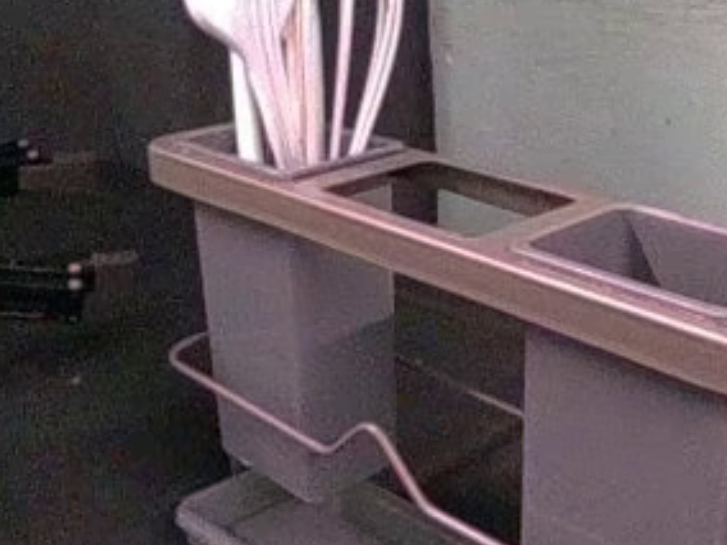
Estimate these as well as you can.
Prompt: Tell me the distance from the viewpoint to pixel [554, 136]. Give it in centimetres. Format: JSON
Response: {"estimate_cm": 91.8}

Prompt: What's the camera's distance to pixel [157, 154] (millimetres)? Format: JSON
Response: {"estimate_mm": 344}

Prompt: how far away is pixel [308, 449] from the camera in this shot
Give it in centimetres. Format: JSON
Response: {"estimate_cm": 33.9}

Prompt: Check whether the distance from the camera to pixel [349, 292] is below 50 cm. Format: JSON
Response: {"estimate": true}

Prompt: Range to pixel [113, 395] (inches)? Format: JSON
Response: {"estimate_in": 20.1}

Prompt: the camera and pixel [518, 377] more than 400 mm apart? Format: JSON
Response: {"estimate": true}

